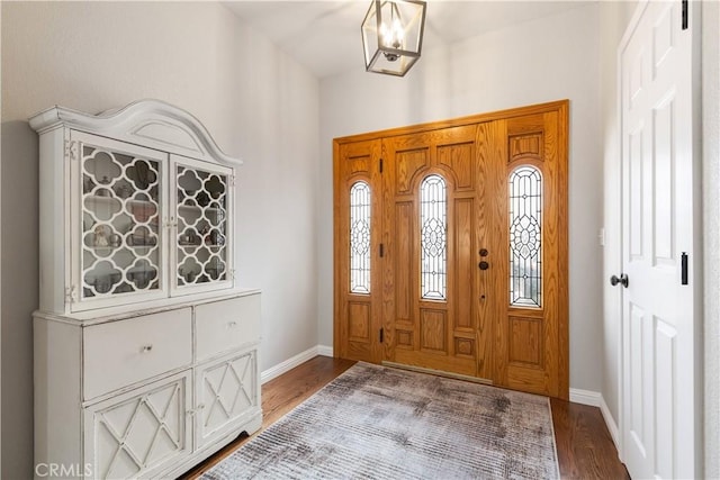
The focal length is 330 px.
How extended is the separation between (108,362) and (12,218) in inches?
31.8

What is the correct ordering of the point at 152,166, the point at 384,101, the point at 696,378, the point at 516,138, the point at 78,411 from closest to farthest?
1. the point at 696,378
2. the point at 78,411
3. the point at 152,166
4. the point at 516,138
5. the point at 384,101

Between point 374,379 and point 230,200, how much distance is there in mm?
1936

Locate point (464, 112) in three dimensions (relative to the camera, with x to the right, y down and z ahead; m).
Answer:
(0.93, -1.13, 2.92)

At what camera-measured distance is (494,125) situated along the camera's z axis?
110 inches

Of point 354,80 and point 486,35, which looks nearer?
point 486,35

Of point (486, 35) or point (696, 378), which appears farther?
point (486, 35)

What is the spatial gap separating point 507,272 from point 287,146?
2.31 meters

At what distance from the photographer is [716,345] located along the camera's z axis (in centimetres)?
93

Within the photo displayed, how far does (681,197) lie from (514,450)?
1600mm

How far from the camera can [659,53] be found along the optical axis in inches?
51.7

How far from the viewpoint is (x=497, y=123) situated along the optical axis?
9.11 ft

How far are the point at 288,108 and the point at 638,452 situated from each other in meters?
3.46

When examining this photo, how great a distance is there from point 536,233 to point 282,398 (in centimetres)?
242

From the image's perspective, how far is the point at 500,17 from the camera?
2.64 meters

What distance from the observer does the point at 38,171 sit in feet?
5.11

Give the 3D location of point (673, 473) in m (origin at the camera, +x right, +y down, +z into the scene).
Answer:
(1.14, 0.85, 1.19)

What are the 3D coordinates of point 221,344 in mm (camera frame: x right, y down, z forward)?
(-817, 615, 1928)

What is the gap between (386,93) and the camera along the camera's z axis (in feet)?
10.7

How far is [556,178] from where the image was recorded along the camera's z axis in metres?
2.56

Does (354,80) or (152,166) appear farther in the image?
(354,80)

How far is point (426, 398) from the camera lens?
2551 mm

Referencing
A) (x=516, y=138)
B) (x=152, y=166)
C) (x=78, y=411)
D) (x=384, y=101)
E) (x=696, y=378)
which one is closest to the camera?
(x=696, y=378)
